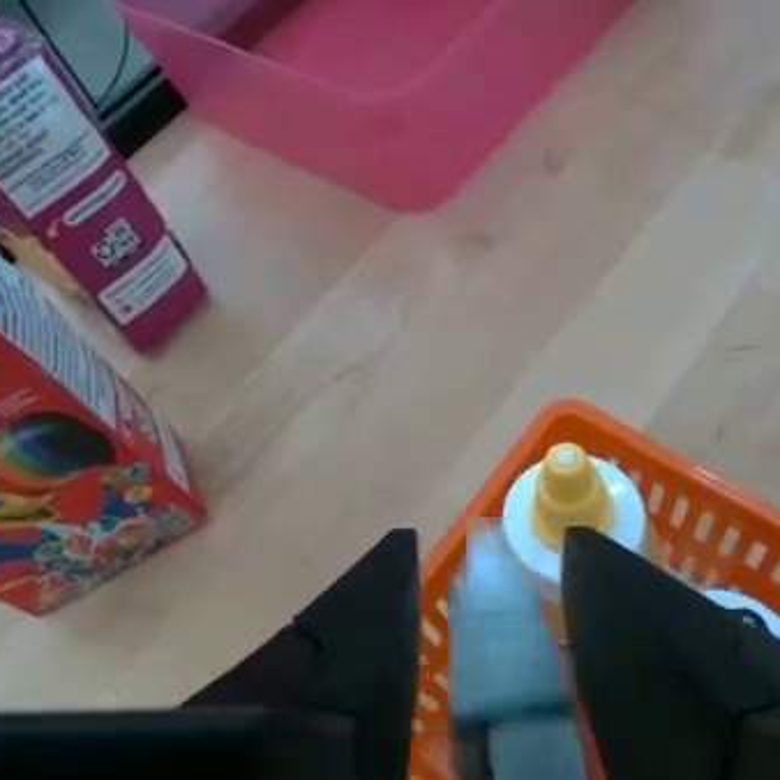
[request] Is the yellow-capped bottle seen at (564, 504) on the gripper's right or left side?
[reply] right
